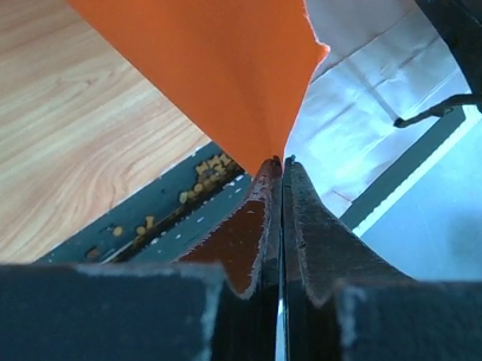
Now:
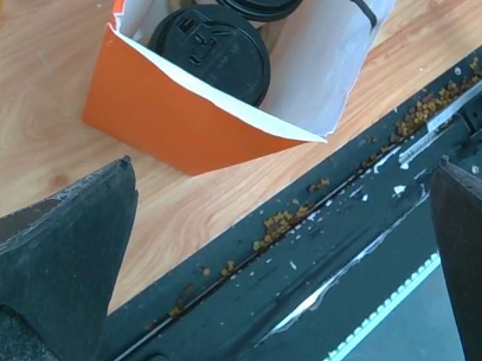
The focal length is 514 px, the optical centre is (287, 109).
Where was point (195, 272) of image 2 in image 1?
[103, 232]
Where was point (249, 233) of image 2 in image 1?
[175, 182]
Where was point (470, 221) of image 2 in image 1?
on the gripper
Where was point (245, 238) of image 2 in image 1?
[170, 187]
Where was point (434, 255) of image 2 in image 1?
[377, 208]
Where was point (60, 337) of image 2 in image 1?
on the gripper
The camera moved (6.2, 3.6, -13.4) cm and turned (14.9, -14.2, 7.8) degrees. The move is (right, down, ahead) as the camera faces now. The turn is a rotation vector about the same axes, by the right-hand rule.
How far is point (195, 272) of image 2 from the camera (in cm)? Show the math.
Same point in image 1: (103, 232)
Lens distortion: small
Without the rotation = (103, 232) rotated by (-14.9, 14.2, -7.8) degrees = (254, 393)
Parallax in y = 393 − 272 = 121 px
Pixels from centre = 393 − 109 = 284 px
Depth = (focal length × move down − pixels from centre × move ahead) / parallax = (514 × 3.6 − 284 × (-13.4)) / 121 = (1850.4 − (-3805.6)) / 121 = 5656 / 121 = 46.7 cm
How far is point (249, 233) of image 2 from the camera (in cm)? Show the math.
Same point in image 1: (175, 182)
Lens distortion: small
Without the rotation = (175, 182) rotated by (-14.9, 14.2, -7.8) degrees = (322, 331)
Parallax in y = 331 − 233 = 98 px
Pixels from centre = 331 − 109 = 222 px
Depth = (focal length × move down − pixels from centre × move ahead) / parallax = (514 × 3.6 − 222 × (-13.4)) / 98 = (1850.4 − (-2974.8)) / 98 = 4825.2 / 98 = 49.2 cm
